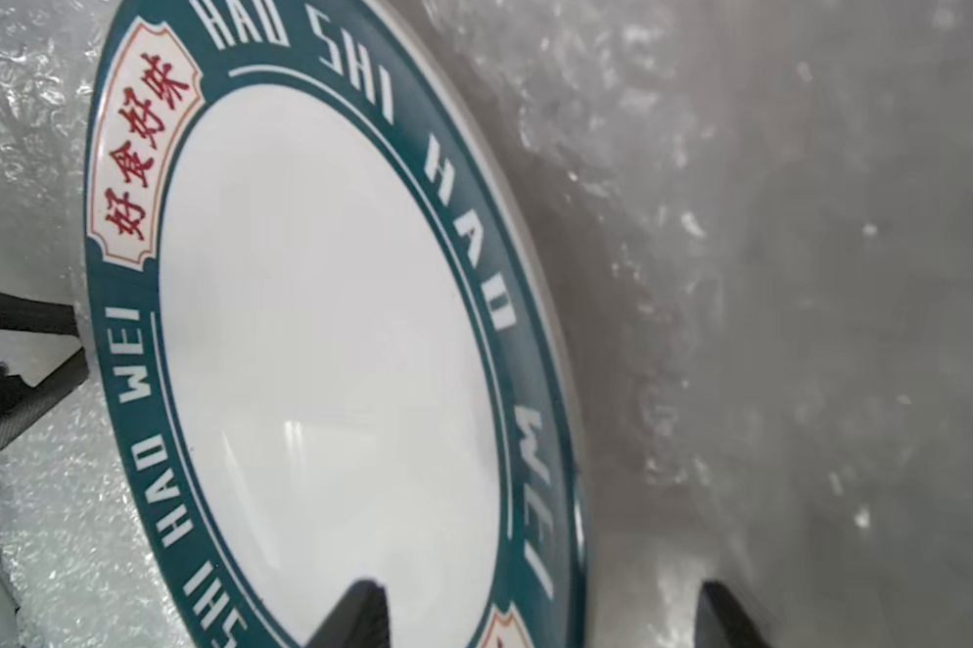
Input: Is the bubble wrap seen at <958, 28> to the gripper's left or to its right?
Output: Should be right.
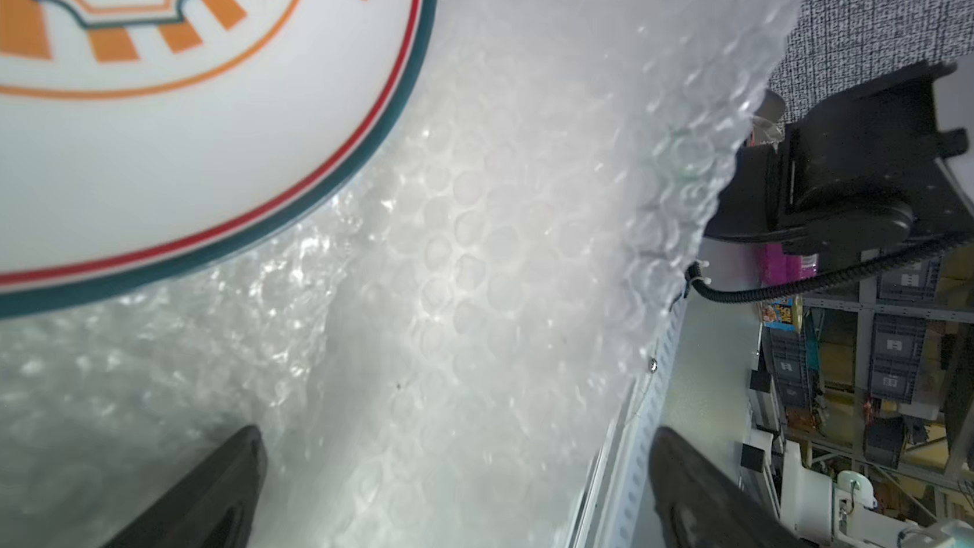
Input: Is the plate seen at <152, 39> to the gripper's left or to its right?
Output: Should be left.
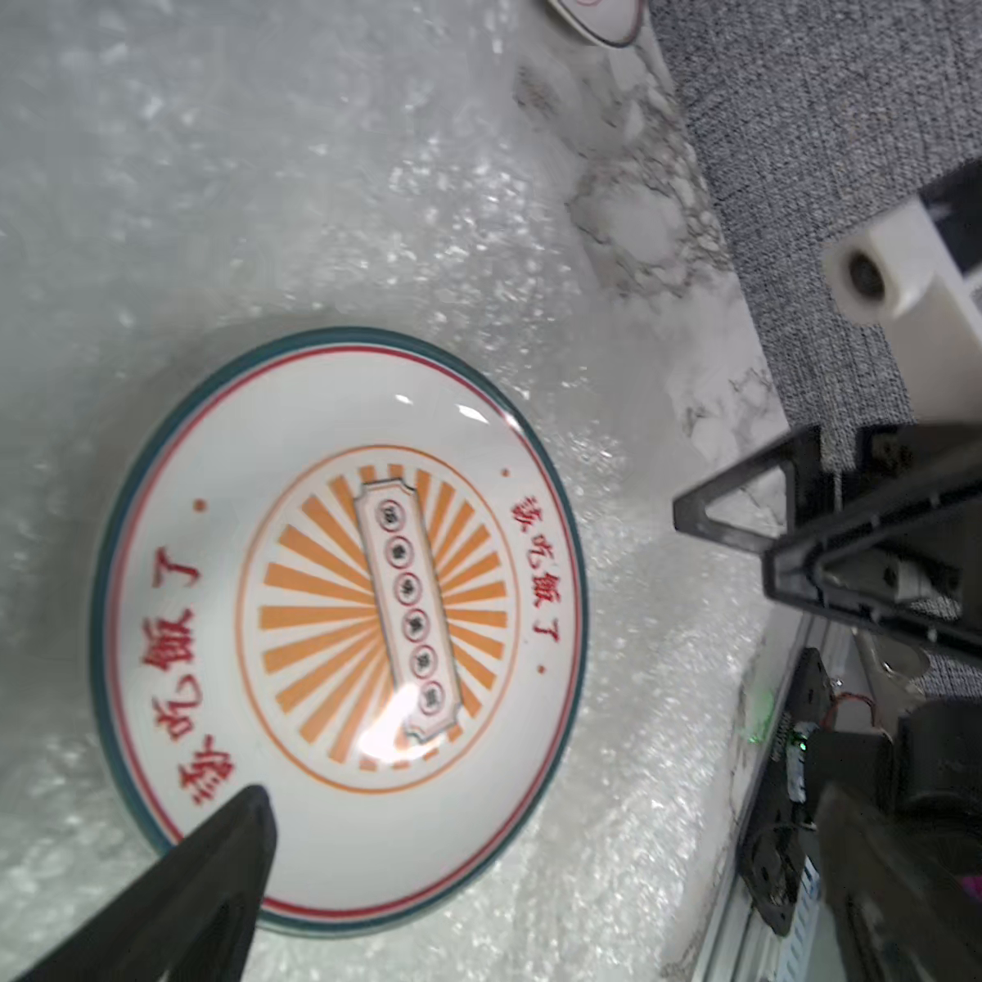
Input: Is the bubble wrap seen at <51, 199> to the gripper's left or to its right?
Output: Should be left.
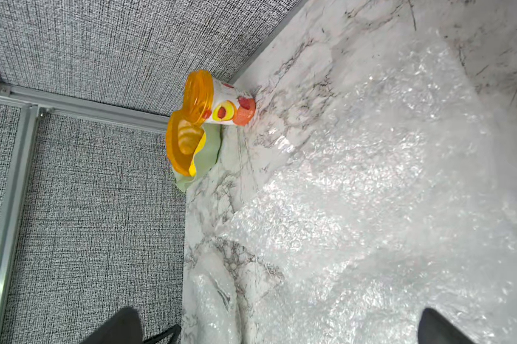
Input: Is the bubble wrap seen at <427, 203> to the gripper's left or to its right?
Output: Should be right.
